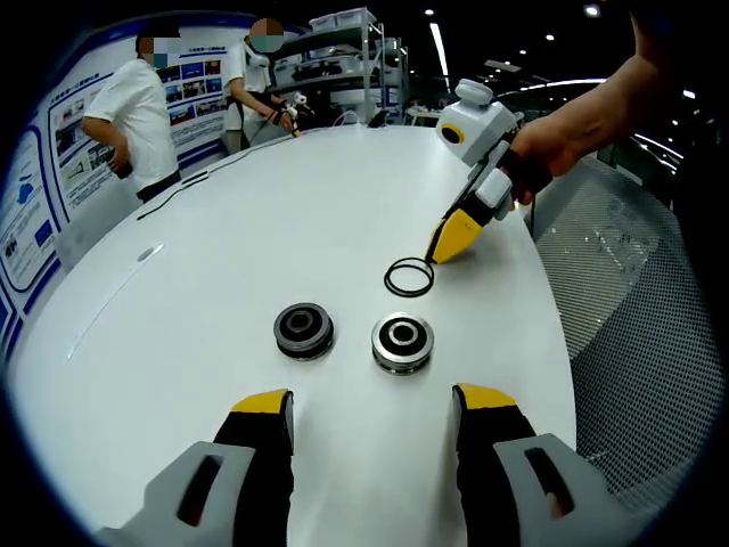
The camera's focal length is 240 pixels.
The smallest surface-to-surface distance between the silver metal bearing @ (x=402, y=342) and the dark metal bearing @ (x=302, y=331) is 2.8 centimetres.
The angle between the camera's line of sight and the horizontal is 40 deg.
